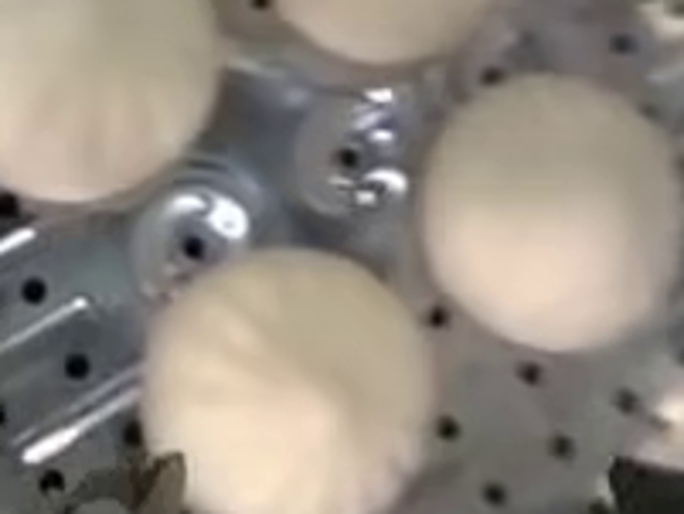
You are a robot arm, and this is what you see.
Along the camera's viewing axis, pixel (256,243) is 306 mm out.
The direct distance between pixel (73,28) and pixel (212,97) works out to 41 mm.
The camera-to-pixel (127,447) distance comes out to 294 mm.
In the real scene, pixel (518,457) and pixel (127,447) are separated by 110 mm, point to point.
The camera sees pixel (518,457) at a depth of 319 mm.
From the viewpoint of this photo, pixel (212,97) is 282 mm away.
